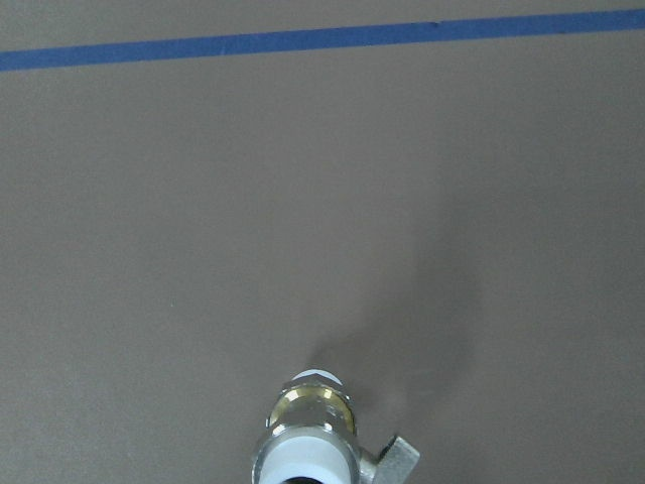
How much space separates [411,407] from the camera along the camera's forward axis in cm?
24.3

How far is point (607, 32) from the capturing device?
22.5cm

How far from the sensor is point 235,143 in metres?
0.238

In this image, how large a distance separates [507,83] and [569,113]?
3.4 cm

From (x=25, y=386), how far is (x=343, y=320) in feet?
0.579

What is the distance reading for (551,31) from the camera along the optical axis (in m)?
0.226

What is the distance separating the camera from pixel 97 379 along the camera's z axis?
251mm

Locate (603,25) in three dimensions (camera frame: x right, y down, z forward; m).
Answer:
(0.136, -0.106, 0.225)

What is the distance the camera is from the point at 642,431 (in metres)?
0.238

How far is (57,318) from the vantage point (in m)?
0.249

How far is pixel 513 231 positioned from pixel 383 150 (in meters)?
0.077

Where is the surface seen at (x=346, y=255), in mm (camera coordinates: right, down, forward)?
(12, 6, 239)

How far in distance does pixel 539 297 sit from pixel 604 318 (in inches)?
1.33

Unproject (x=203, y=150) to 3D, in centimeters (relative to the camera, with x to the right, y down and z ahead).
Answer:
(-6.1, -4.8, 23.9)

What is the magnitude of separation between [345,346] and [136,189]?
0.444 feet

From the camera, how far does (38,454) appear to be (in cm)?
25.6

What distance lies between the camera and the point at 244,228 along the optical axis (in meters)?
0.241

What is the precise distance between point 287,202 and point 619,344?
182 millimetres
